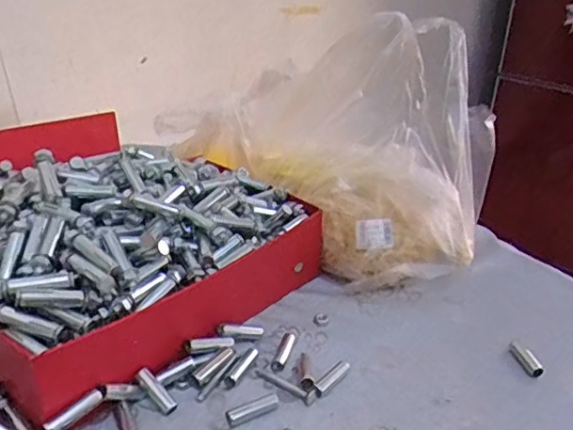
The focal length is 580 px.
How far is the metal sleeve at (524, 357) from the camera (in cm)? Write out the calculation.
Opposite edges: (512, 341), (540, 376)
Actual size ≈ 4.1 cm
Size in pixels = √((540 - 512)² + (376 - 341)²) = 45 px
Distance from the camera = focal length · actual size / size in pixels = 580 · 4.1 / 45 = 52.8 cm
